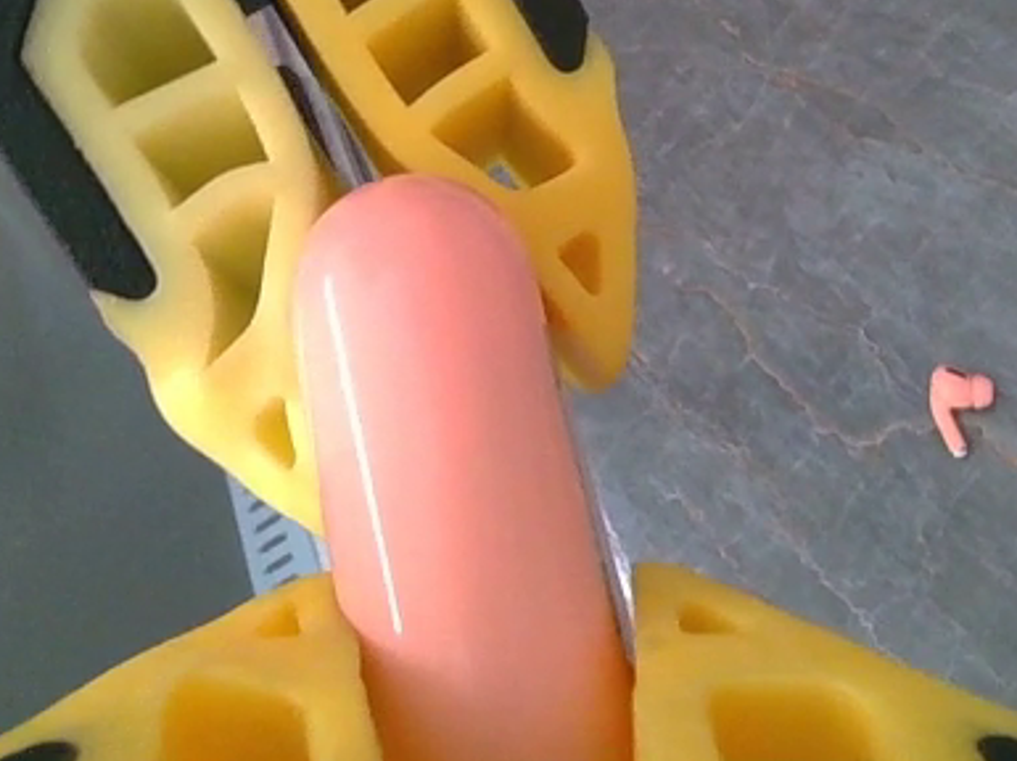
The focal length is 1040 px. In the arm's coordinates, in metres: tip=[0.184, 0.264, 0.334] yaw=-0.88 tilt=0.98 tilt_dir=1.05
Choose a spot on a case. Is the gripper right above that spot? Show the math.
Case: at (445, 458)
Going straight down, the gripper lands at: (524, 625)
Error right in the picture ~ 0.005 m (as if seen from straight overhead; perspective puts the point's pixel left of the landing spot)
Error up in the picture ~ 0.010 m
Picture right, in the arm's axes = (cos(yaw), sin(yaw)) = (cos(-0.88), sin(-0.88)) = (0.637, -0.771)
Picture up, in the arm's axes = (-sin(yaw), cos(yaw)) = (0.771, 0.637)
Move = error right * picture right + error up * picture up = 0.005 * (0.637, -0.771) + 0.010 * (0.771, 0.637) = (0.011, 0.003) m
Goal = tip + move = (0.184, 0.264) + (0.011, 0.003) = (0.195, 0.267) m
Length of the move = sqrt(0.011**2 + 0.003**2) = 0.011 m
Lined up (within 0.02 m)? 0.011 < 0.02, so yes
